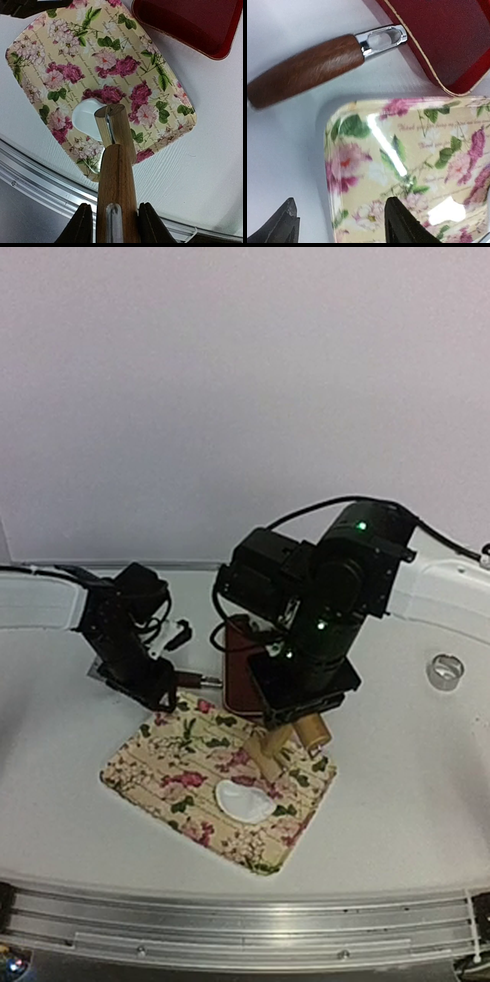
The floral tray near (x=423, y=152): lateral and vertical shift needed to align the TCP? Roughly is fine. 7 cm right; 0 cm up
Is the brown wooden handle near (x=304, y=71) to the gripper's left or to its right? left
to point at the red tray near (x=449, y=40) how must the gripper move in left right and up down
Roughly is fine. 10 cm right; 10 cm up
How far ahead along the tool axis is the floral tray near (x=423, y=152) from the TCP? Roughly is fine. 5 cm
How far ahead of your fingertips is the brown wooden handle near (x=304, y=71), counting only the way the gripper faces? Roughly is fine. 4 cm
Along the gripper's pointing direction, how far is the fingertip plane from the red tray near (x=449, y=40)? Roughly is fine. 8 cm
